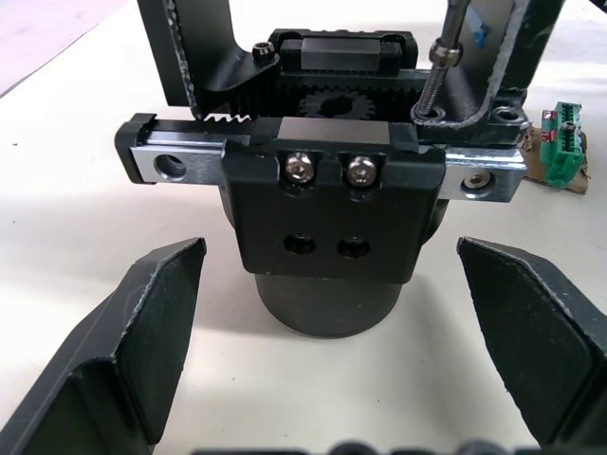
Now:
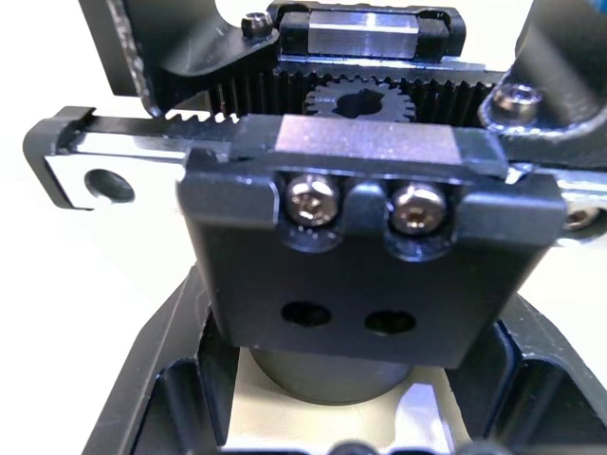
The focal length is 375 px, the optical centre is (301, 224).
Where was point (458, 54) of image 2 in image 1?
[412, 66]
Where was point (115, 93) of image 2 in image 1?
[169, 104]
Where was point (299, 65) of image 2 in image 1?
[294, 79]
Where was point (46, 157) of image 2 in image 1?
[131, 148]
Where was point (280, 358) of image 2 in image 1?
[286, 295]
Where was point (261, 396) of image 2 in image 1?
[273, 334]
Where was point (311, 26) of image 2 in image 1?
[302, 50]
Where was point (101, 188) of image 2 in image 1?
[162, 168]
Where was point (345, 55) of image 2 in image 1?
[328, 70]
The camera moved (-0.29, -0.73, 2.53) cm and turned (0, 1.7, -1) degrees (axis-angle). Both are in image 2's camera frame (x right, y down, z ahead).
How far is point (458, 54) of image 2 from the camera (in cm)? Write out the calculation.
In image 1: (412, 66)
Lens distortion: small
With the camera's turn undone = (412, 66) rotated by (0, -1.7, 1) degrees = (403, 69)
Parallax in x = 403 - 458 = -55 px
Pixels from centre = 403 - 301 = 102 px
Depth = (focal length * move right - pixels from centre * move ahead) / parallax = (375 * (-0.29) - 102 * 2.53) / (-55) = (-108.75 - 258.06) / (-55) = -366.81 / (-55) = 6.7 cm
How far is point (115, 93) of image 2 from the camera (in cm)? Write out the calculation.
In image 1: (169, 104)
Lens distortion: small
With the camera's turn undone = (169, 104) rotated by (0, -1.7, 1) degrees = (159, 100)
Parallax in x = 159 - 115 = 44 px
Pixels from centre = 159 - 301 = -142 px
Depth = (focal length * move right - pixels from centre * move ahead) / parallax = (375 * (-0.29) - (-142) * 2.53) / 44 = (-108.75 - (-359.26)) / 44 = 250.51 / 44 = 5.7 cm
